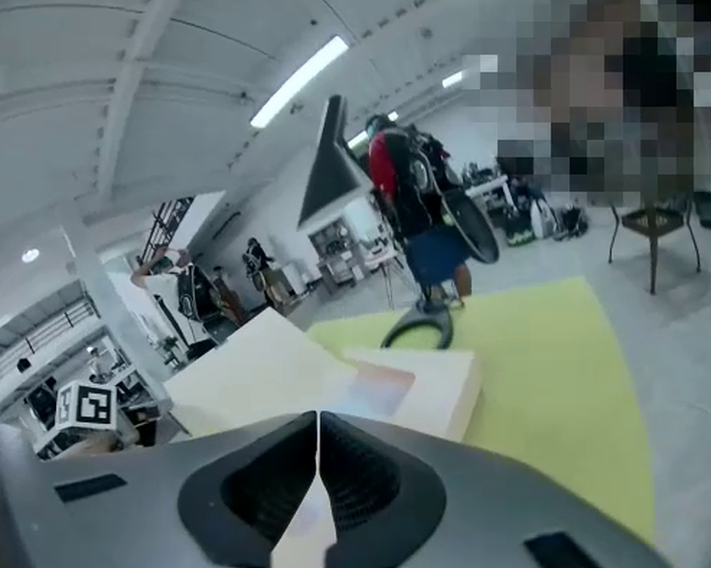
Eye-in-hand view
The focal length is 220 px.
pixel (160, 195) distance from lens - 2.0 m
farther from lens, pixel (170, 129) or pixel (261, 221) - Pixel (261, 221)
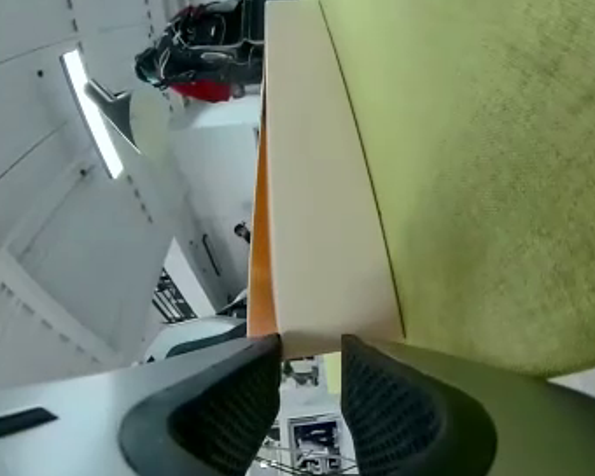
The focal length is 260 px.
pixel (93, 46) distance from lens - 1.9 m
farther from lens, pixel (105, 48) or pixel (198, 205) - Pixel (198, 205)
